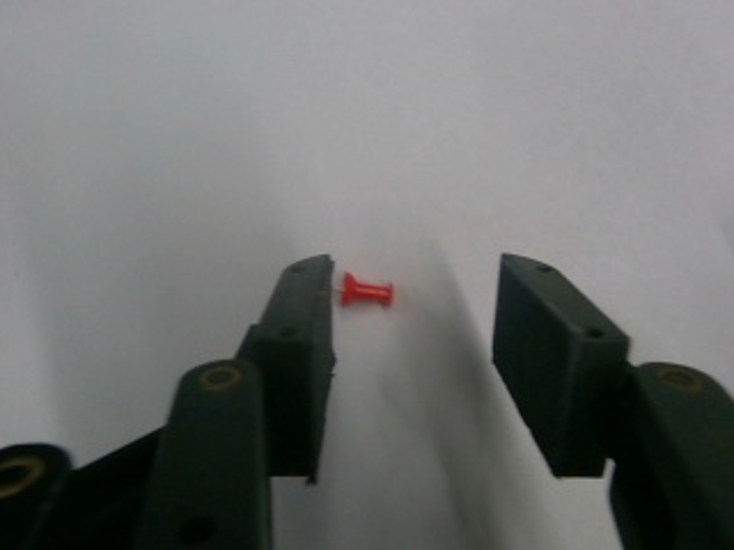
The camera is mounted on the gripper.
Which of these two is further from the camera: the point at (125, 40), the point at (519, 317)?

The point at (125, 40)

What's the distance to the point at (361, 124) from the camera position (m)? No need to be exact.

0.14 m

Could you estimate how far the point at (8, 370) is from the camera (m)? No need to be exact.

0.13 m

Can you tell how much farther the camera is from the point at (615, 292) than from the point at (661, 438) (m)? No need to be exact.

0.07 m

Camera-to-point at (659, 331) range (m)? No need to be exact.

0.12 m

